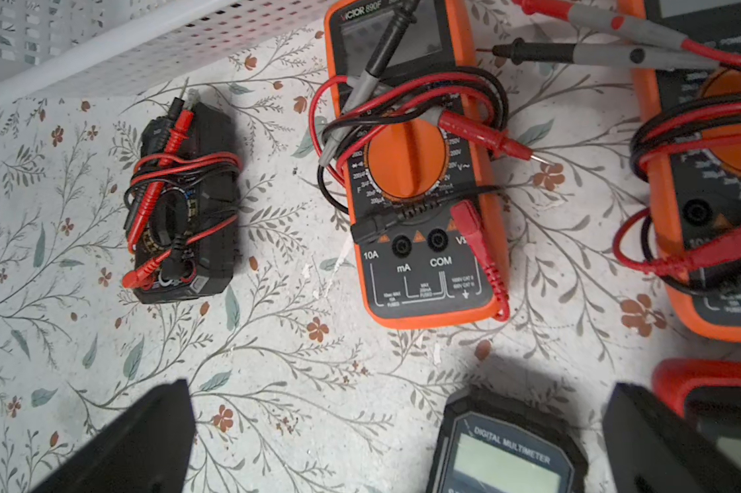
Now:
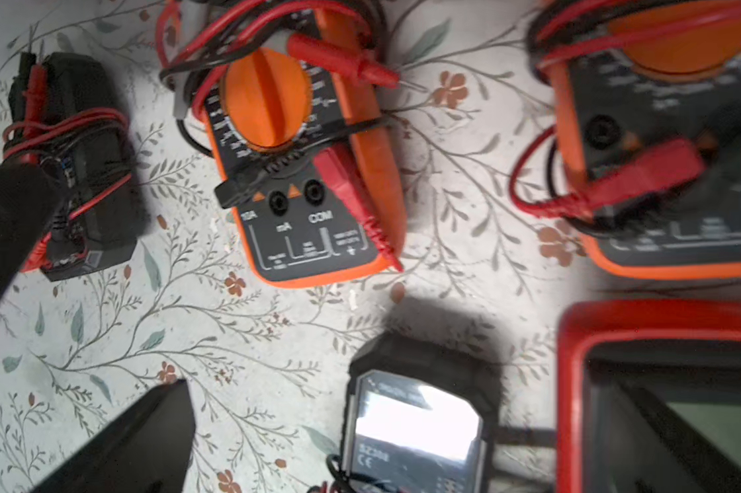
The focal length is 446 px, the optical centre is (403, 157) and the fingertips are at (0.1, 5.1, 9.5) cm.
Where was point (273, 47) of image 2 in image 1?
[427, 118]
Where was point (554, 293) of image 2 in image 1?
[634, 360]
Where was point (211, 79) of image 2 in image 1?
[365, 137]
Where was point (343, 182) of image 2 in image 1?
[475, 230]
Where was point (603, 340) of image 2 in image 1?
[703, 386]
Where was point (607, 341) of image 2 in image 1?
[706, 388]
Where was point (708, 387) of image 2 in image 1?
out of view
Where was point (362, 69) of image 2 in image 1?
[503, 143]
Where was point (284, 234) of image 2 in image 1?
[403, 274]
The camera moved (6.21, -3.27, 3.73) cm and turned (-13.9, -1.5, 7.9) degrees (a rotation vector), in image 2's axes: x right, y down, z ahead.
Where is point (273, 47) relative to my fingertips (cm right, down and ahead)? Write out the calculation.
In image 1: (427, 118)
Lens distortion: small
Corrected for the turn = (427, 118) rotated by (13.9, 1.5, -7.9) degrees = (427, 0)
Disparity in x = 427 - 273 = 154 px
Pixels from centre = 427 - 403 = 24 px
Depth = (focal length * move right - pixels from centre * move ahead) / disparity = (446 * 6.21 - 24 * 3.73) / 154 = (2769.66 - 89.52) / 154 = 2680.14 / 154 = 17.4 cm
Right of the camera: about -5.1 cm
Down from the camera: about -4.0 cm
From the fingertips = (right, down, depth) - fingertips = (-5.1, -4.0, 17.4) - (0.1, 5.1, 9.5) = (-5.2, -9.1, 7.9) cm
If I closed now, would that point be between the fingertips? no
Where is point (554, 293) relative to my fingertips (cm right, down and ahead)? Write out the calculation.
In image 1: (634, 360)
Lens distortion: small
Corrected for the turn = (634, 360) rotated by (13.9, 1.5, -7.9) degrees = (650, 211)
Disparity in x = 650 - 554 = 96 px
Pixels from centre = 650 - 403 = 247 px
Depth = (focal length * move right - pixels from centre * move ahead) / disparity = (446 * 6.21 - 247 * 3.73) / 96 = (2769.66 - 921.31) / 96 = 1848.35 / 96 = 19.3 cm
Right of the camera: about 6.5 cm
Down from the camera: about 5.5 cm
From the fingertips = (right, down, depth) - fingertips = (6.5, 5.5, 19.3) - (0.1, 5.1, 9.5) = (6.4, 0.4, 9.8) cm
If I closed now, would that point be between the fingertips? no
